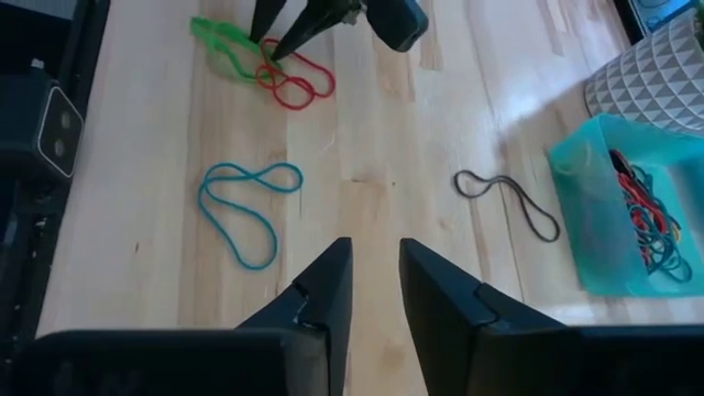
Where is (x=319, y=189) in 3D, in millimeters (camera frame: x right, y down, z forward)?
(-25, -5, 293)

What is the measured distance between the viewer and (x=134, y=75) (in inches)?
10.50

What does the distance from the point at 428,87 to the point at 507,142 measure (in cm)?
10.9

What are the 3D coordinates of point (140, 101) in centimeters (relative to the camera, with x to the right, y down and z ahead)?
(-15.4, -6.9, 26.2)

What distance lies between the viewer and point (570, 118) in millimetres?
458

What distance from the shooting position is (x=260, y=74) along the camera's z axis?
30.7 cm

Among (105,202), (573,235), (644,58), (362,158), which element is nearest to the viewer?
(105,202)

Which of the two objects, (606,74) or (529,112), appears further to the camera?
(606,74)

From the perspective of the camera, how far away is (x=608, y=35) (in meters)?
0.575

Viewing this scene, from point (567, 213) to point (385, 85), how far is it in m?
0.240

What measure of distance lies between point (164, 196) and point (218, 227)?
0.137 feet

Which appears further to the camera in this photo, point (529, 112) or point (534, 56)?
point (534, 56)

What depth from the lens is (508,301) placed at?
0.067 meters

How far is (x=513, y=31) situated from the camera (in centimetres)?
47.6

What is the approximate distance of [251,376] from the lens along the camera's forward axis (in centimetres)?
3.7

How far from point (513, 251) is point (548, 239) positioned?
0.176ft

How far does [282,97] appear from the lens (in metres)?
0.308
